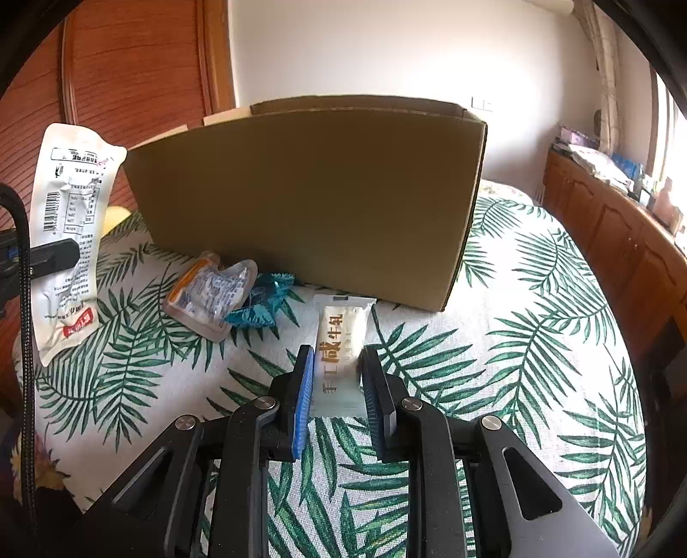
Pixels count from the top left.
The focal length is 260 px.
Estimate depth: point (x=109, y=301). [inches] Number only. 7.5
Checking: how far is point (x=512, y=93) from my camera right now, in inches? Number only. 45.5
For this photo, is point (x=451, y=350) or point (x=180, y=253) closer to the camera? point (x=451, y=350)
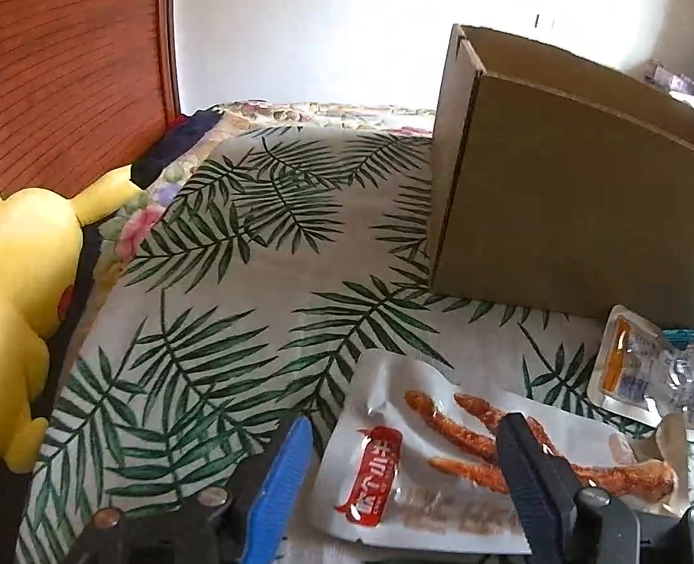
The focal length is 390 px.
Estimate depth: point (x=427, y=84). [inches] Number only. 69.7
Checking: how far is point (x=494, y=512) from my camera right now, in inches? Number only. 4.4
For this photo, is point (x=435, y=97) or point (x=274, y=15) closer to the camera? point (x=274, y=15)
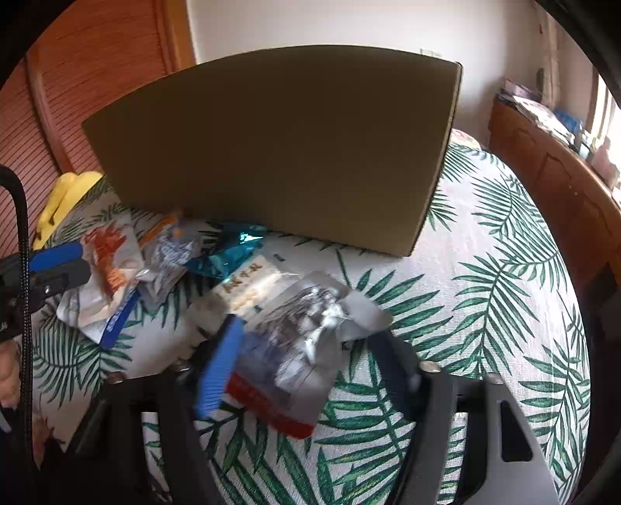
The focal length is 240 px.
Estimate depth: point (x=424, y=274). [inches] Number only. 5.6
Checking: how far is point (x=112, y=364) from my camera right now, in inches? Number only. 4.3
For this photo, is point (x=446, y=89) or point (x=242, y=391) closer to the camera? point (x=446, y=89)
